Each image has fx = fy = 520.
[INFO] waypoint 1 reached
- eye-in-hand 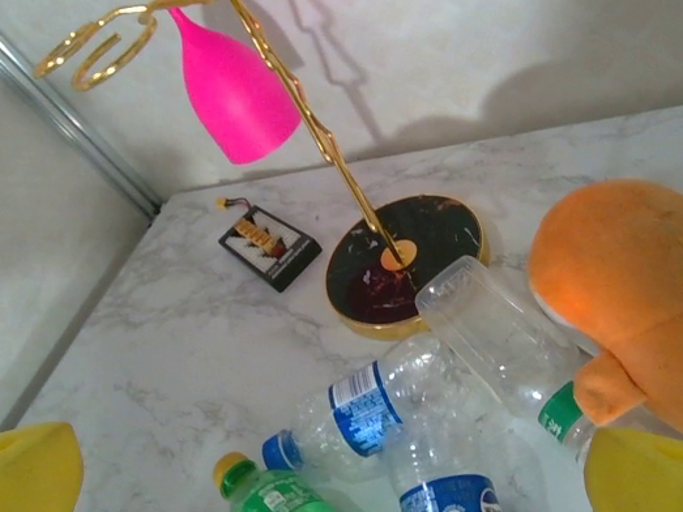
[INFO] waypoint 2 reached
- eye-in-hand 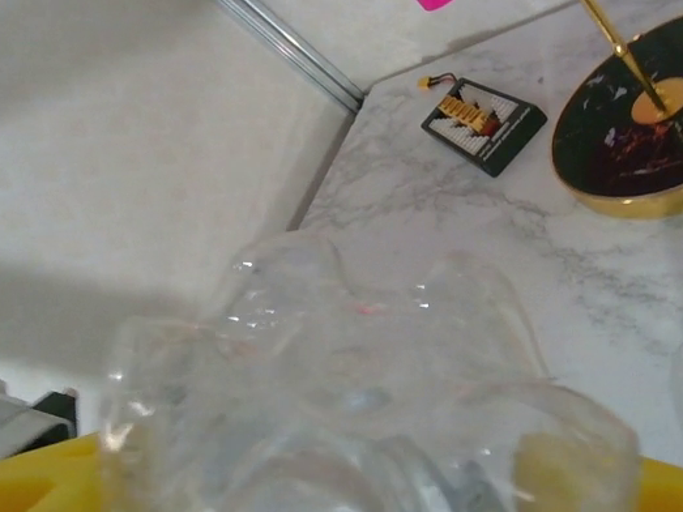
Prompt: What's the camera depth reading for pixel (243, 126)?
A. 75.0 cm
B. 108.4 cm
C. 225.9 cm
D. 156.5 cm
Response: A

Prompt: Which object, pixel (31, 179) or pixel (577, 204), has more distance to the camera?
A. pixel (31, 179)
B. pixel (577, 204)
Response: A

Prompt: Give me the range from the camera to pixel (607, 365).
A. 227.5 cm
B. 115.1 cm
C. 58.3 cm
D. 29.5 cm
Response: D

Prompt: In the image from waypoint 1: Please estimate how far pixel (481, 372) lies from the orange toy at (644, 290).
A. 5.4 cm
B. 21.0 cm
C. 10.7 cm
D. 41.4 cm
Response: C

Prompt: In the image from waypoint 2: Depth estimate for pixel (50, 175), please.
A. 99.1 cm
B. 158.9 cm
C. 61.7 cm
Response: C

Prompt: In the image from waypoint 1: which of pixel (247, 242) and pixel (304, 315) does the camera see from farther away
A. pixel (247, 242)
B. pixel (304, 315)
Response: A

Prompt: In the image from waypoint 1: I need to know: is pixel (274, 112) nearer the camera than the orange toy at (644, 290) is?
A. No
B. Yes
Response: A

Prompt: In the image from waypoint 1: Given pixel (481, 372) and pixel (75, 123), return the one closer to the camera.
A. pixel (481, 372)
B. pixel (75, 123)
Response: A

